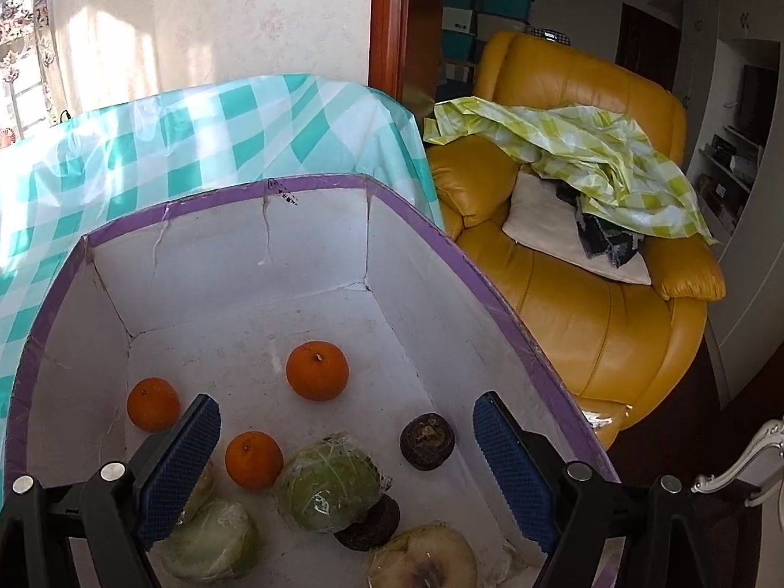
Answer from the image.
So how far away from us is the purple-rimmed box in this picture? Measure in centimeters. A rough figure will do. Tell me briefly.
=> Looks like 25 cm.
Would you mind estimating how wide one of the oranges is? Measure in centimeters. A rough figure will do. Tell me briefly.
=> Looks like 5 cm.
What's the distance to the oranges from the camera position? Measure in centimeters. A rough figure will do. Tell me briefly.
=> The camera is 24 cm from the oranges.
